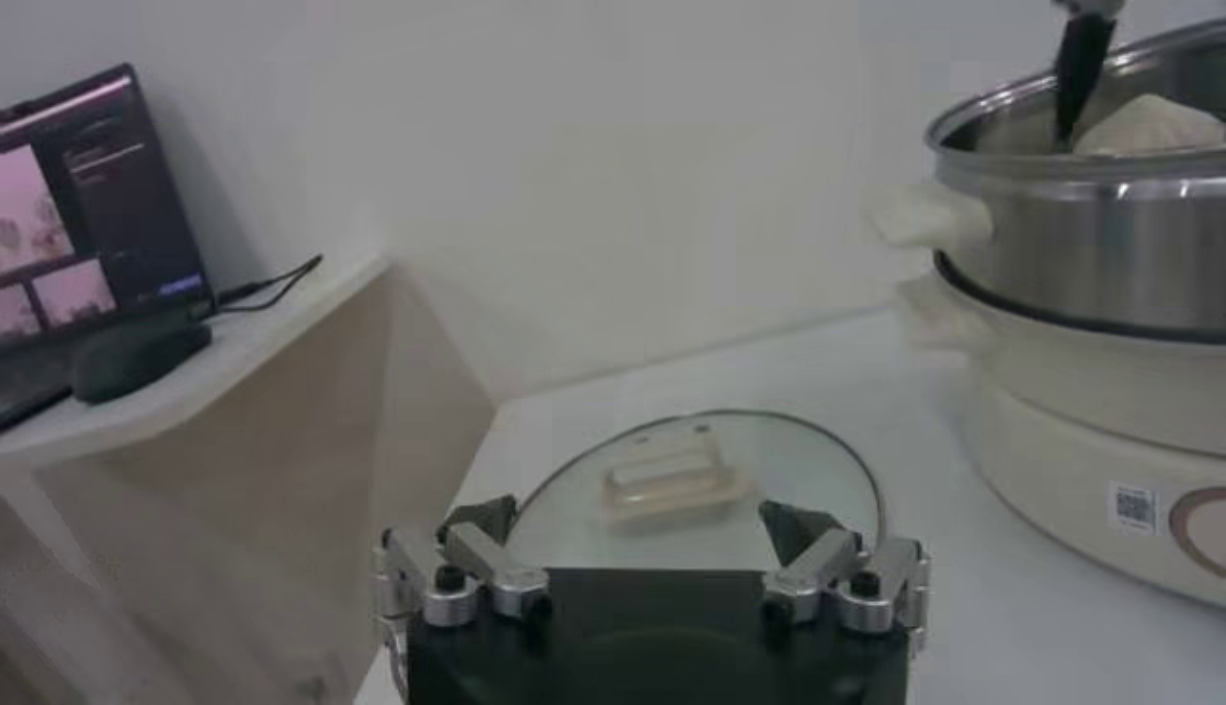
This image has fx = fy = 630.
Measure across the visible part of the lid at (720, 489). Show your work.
Physical span ≈ 27.2 cm
Edge pixels: (542, 486), (879, 492)
Span in pixels = √((879 − 542)² + (492 − 486)²) = 337 px
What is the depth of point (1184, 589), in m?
0.292
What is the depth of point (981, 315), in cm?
32.3
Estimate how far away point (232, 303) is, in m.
0.666
